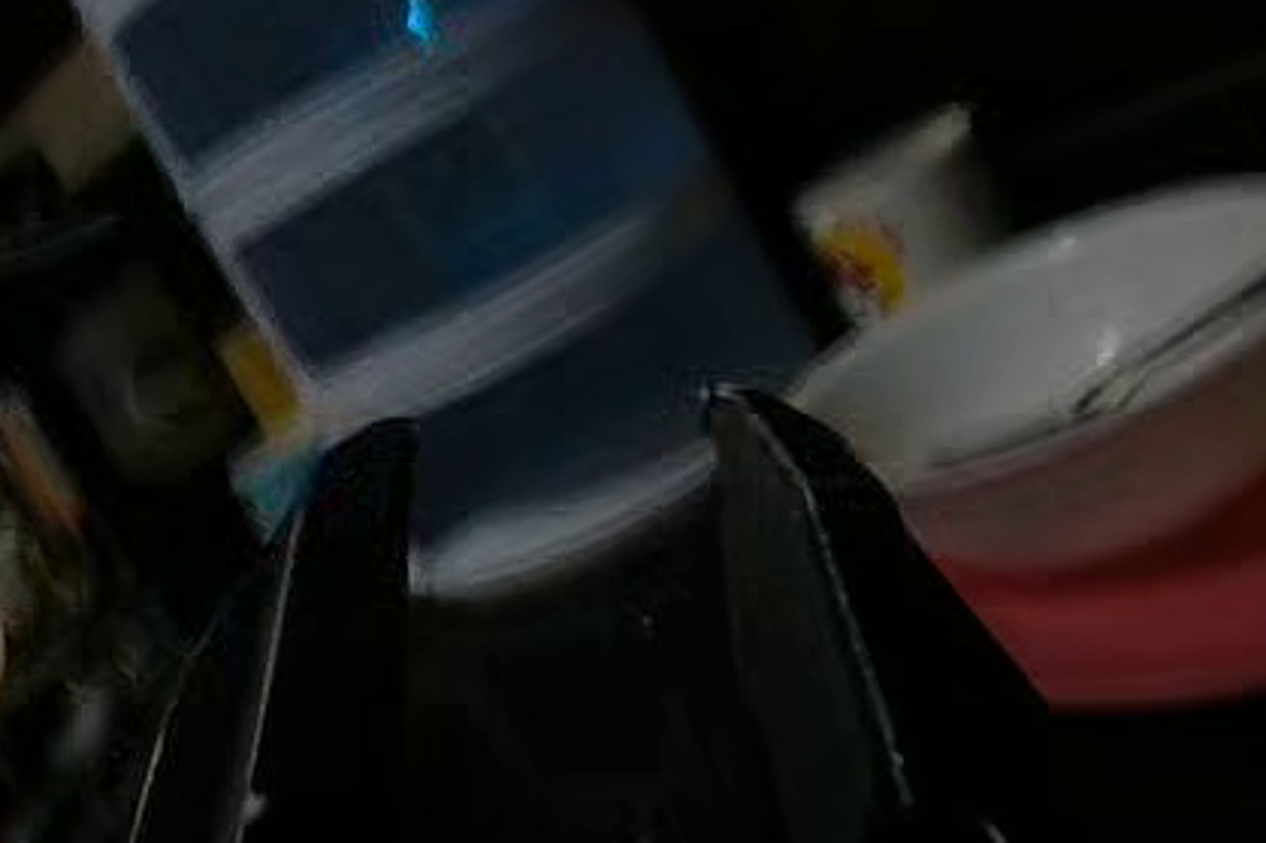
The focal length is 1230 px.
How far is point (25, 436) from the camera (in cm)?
73.8
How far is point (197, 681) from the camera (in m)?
0.076
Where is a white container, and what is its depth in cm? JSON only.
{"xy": [901, 209], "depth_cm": 50.5}
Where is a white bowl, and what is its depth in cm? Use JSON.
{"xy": [1110, 285], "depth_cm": 36.3}
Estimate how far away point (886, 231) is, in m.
0.508
